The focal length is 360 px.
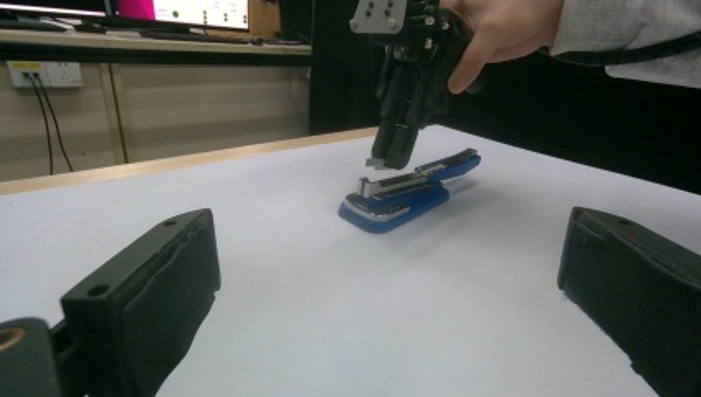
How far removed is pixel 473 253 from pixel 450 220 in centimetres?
5.9

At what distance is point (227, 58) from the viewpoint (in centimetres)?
135.8

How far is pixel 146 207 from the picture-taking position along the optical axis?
1.078 feet

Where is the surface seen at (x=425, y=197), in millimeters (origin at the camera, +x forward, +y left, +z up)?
(379, -79, 1)

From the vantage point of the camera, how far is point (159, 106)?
1368mm

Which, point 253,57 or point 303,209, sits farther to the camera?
point 253,57

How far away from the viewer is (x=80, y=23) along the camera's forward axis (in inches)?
49.09

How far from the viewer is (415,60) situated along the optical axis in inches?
12.38

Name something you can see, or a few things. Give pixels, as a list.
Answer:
- lit monitor (182, 14)

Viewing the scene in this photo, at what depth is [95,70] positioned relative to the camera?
119.6 cm

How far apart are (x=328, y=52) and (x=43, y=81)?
98.2 centimetres

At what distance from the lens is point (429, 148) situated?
2.007 feet

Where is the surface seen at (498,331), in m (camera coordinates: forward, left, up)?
(0.227, -0.094, -0.085)

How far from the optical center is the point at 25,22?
43.03 inches

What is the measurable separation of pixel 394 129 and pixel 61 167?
1.381 meters

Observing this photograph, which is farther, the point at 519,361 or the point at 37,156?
the point at 37,156

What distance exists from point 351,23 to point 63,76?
1.285 meters

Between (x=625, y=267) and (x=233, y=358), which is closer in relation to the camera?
(x=625, y=267)
